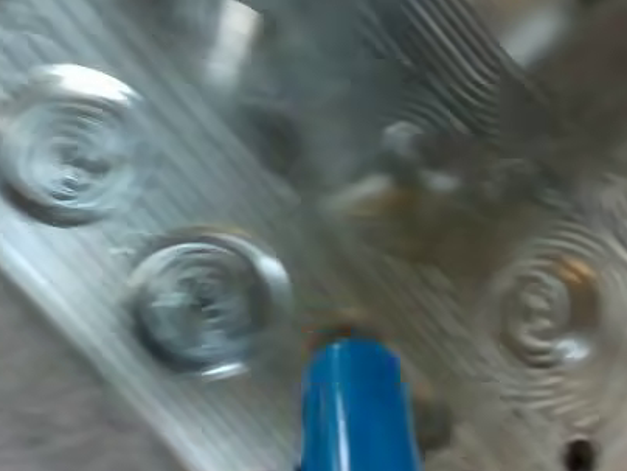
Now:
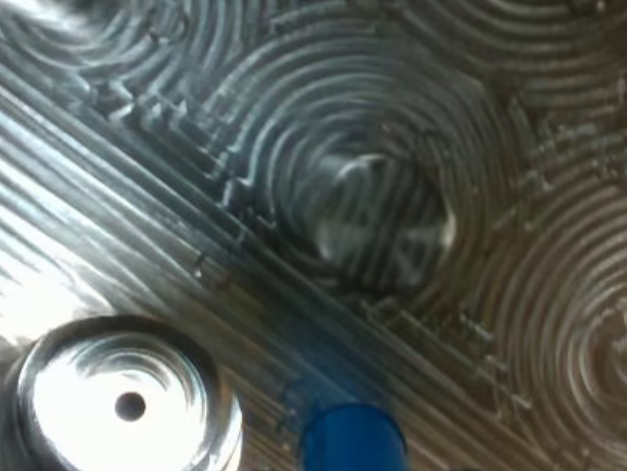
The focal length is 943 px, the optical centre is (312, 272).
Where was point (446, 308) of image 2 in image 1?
[425, 257]
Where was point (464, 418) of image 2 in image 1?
[425, 329]
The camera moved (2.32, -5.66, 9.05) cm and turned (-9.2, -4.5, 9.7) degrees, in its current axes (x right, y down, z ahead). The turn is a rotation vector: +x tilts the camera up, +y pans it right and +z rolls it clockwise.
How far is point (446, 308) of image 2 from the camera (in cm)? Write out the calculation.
Same point in image 1: (425, 257)
Lens distortion: small
Without the rotation = (425, 257) rotated by (9.2, 4.5, -9.7) degrees = (486, 77)
Parallax in y = 77 - 308 = -231 px
Pixels from centre = 77 - 272 = -195 px
Depth = (focal length × move down - pixels from centre × move ahead) / parallax = (943 × (-5.66) - (-195) × 9.05) / (-231) = (-5337.38 - (-1764.75)) / (-231) = -3572.63 / (-231) = 15.5 cm
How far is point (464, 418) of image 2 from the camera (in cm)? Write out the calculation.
Same point in image 1: (425, 329)
Lens distortion: small
Without the rotation = (425, 329) rotated by (9.2, 4.5, -9.7) degrees = (497, 151)
Parallax in y = 151 - 418 = -267 px
Pixels from centre = 151 - 272 = -121 px
Depth = (focal length × move down - pixels from centre × move ahead) / parallax = (943 × (-5.66) - (-121) × 9.05) / (-267) = (-5337.38 - (-1095.05)) / (-267) = -4242.33 / (-267) = 15.9 cm
